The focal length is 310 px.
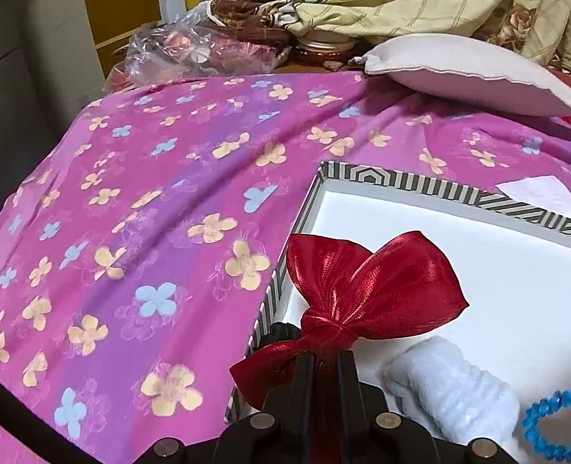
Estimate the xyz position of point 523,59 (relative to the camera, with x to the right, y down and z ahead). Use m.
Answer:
(0.363, -0.305, 0.335)

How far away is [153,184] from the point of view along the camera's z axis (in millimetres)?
352

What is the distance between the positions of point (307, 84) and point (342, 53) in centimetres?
27.0

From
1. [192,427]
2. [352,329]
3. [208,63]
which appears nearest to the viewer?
[352,329]

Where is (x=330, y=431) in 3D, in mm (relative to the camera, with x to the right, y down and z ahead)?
(15, 73, 96)

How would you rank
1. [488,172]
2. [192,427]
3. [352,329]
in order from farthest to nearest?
1. [488,172]
2. [192,427]
3. [352,329]

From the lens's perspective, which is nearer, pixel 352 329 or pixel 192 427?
pixel 352 329

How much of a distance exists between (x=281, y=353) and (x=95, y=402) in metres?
0.176

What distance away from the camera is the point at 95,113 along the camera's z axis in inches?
20.56

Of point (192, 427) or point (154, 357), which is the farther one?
point (154, 357)

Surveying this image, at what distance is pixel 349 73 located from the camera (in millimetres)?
504

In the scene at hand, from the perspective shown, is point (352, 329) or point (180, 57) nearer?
point (352, 329)

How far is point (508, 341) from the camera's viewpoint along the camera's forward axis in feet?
0.571

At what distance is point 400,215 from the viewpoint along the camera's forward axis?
0.267m

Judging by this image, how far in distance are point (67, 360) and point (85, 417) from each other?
2.16 inches

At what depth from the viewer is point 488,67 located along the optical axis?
32.5 centimetres

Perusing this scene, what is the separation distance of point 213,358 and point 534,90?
1.719 ft

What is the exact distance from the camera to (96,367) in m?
0.198

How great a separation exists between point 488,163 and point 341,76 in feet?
0.972

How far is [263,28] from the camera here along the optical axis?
2.076 ft

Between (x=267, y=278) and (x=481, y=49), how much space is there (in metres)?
0.462

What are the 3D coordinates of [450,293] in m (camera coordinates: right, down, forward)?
(0.066, 0.023, 0.111)

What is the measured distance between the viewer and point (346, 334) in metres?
0.116
